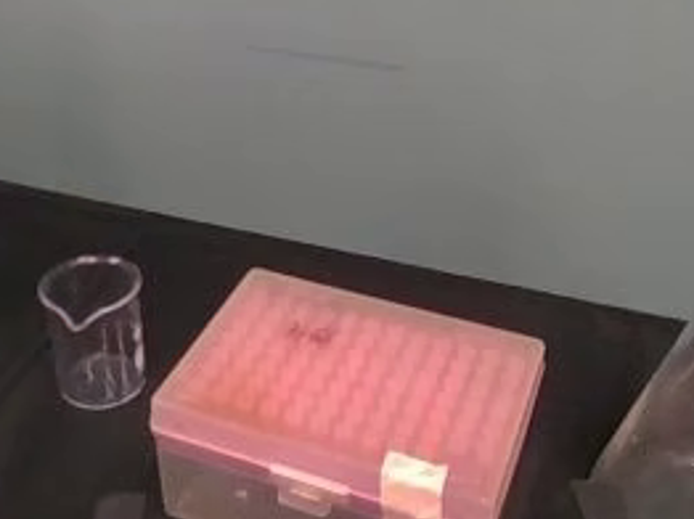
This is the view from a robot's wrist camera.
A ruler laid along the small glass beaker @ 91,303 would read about 6 centimetres.
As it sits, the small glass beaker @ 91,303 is 5 centimetres tall.
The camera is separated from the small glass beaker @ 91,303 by 42 centimetres.
